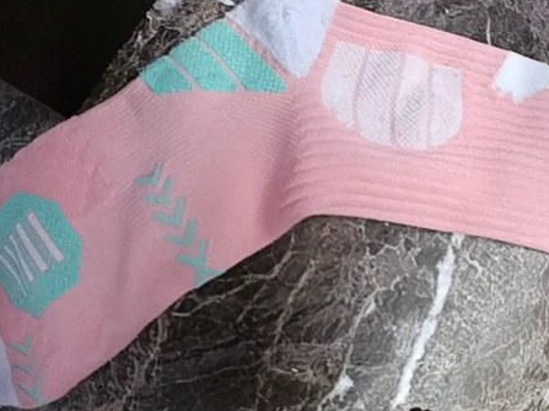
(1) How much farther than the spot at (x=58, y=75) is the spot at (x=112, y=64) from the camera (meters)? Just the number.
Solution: 0.029
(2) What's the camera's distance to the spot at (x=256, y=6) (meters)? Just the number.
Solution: 0.159
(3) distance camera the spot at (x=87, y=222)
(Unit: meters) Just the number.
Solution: 0.149
